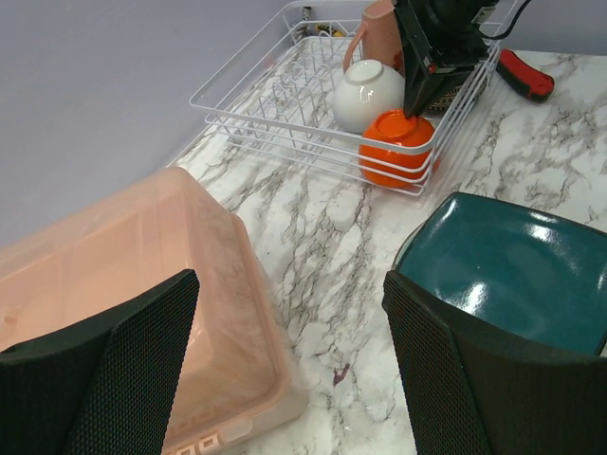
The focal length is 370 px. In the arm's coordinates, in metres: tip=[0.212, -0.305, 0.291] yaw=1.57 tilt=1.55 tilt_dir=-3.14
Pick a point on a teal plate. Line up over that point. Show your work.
Teal plate: pixel (524, 269)
Where the gripper would land: (388, 422)
Error right in the image ≈ 0.155 m
Error up in the image ≈ 0.118 m
Image right, in the arm's axes = (cos(yaw), sin(yaw)) = (cos(1.57), sin(1.57)) = (0.001, 1.000)
Image up, in the arm's axes = (-sin(yaw), cos(yaw)) = (-1.000, 0.001)
Move = error right * image right + error up * image up = 0.155 * (0.001, 1.000) + 0.118 * (-1.000, 0.001) = (-0.118, 0.155) m
Goal = tip + move = (0.212, -0.305) + (-0.118, 0.155) = (0.094, -0.150) m
Distance to move = sqrt((-0.118)^2 + 0.155^2) = 0.195 m
Already lined up (within 0.02 m)? 0.195 >= 0.02, so no
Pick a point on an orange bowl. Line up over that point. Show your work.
Orange bowl: pixel (391, 128)
Where the gripper would land: (388, 422)
Error right in the image ≈ 0.062 m
Error up in the image ≈ 0.310 m
Image right, in the arm's axes = (cos(yaw), sin(yaw)) = (cos(1.57), sin(1.57)) = (0.001, 1.000)
Image up, in the arm's axes = (-sin(yaw), cos(yaw)) = (-1.000, 0.001)
Move = error right * image right + error up * image up = 0.062 * (0.001, 1.000) + 0.310 * (-1.000, 0.001) = (-0.310, 0.062) m
Goal = tip + move = (0.212, -0.305) + (-0.310, 0.062) = (-0.098, -0.243) m
Distance to move = sqrt((-0.310)^2 + 0.062^2) = 0.316 m
Already lined up (within 0.02 m)? 0.316 >= 0.02, so no
